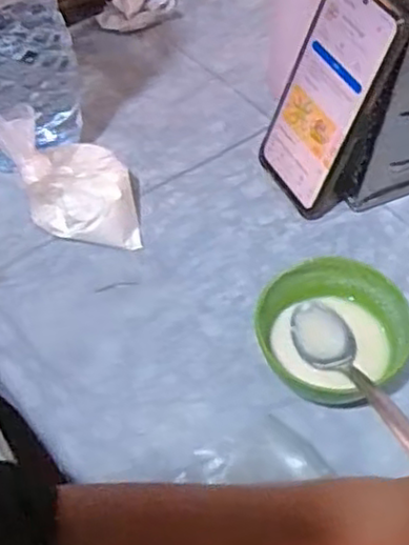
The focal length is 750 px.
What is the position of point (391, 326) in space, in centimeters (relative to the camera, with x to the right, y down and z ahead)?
(11.9, 3.4, 46.6)

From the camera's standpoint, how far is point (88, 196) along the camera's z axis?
53.2 cm

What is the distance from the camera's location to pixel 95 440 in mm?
451

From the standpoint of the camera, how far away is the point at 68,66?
54.4cm

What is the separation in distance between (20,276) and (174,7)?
32.6cm

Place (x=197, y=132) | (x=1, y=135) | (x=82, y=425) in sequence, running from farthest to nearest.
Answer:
(x=197, y=132) → (x=1, y=135) → (x=82, y=425)

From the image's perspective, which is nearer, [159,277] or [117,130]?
[159,277]

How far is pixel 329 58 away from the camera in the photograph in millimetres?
499

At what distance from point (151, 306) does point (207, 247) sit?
63mm

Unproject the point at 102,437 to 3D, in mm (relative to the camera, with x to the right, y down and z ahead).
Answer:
(-58, 95, 452)

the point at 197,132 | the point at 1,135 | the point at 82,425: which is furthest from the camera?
the point at 197,132

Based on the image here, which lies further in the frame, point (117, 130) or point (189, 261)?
point (117, 130)

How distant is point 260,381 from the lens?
473 mm

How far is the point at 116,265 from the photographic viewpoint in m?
0.53

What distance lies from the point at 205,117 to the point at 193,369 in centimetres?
24.0

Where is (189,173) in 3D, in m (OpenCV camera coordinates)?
(-0.011, -0.078, 0.583)

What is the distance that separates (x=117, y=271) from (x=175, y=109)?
17.5 centimetres

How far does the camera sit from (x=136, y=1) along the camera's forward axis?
0.68 metres

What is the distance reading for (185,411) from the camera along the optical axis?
45.9 centimetres

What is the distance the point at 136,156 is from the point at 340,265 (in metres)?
0.21

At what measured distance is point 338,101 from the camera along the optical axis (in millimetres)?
500

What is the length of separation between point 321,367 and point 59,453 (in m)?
0.16
